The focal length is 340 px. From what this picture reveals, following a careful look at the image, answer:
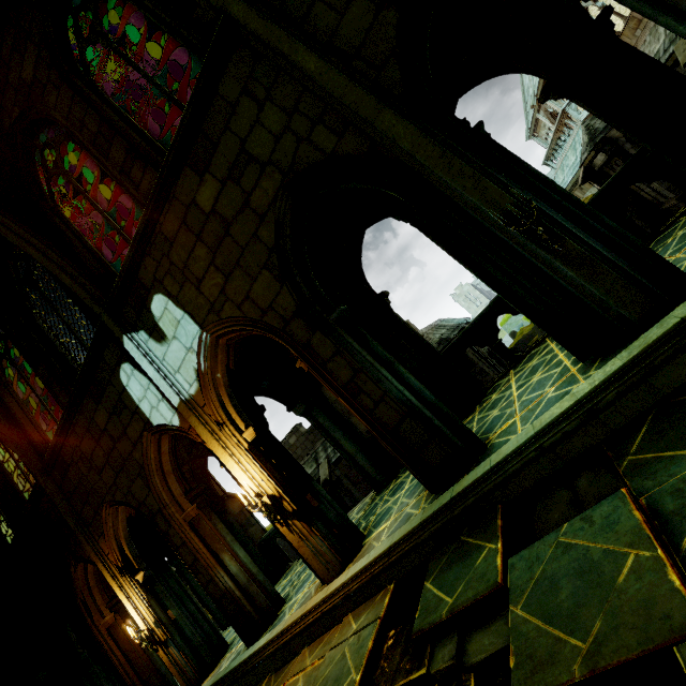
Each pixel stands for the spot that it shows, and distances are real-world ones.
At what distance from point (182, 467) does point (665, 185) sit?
22245 millimetres

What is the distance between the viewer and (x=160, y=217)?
6.35 metres

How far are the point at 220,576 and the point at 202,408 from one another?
382 cm

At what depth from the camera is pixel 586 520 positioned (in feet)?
8.30

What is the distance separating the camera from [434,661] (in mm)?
2875

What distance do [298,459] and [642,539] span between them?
22322 mm

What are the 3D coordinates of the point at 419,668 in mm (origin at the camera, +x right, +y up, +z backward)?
(669, -2842, -2996)

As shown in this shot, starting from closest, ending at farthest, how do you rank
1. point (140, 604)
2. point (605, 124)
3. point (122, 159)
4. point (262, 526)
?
1. point (122, 159)
2. point (140, 604)
3. point (262, 526)
4. point (605, 124)

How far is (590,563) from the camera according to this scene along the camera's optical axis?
222cm

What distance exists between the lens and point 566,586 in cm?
222

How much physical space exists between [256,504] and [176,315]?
3797mm

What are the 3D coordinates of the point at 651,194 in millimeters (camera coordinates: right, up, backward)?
(15049, 7250, -16750)

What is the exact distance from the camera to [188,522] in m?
7.71

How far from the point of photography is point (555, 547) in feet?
8.45

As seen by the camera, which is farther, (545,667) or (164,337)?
(164,337)

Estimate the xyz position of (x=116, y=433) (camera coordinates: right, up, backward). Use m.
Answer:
(-5.30, -2.12, -8.02)

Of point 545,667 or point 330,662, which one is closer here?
point 545,667

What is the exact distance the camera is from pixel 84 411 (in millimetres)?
8414

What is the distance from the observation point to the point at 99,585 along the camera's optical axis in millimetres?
10516

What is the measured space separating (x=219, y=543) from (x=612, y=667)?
778cm

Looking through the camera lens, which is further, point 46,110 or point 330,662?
point 46,110

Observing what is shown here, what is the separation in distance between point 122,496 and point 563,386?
9.59 m

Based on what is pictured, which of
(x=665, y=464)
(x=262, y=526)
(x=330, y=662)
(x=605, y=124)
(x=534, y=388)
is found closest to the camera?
(x=665, y=464)
